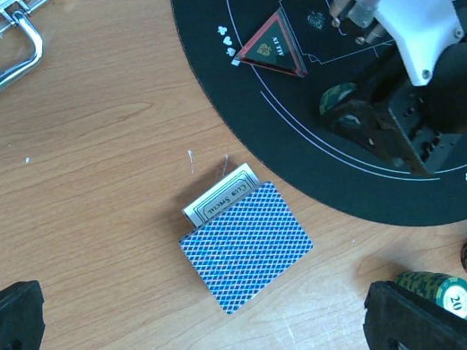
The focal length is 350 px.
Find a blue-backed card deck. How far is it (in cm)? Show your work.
Location: (239, 251)
Opposite edges: (202, 278), (294, 216)
Apparent size = sqrt((294 - 202)^2 + (278 - 216)^2) = 111 px
Actual size: about 8.4 cm
Depth = focal length * actual size / apparent size = 350 * 8.4 / 111 = 26.5 cm
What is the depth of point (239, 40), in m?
0.322
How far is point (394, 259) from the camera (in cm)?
32.6
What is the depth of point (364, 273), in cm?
31.7
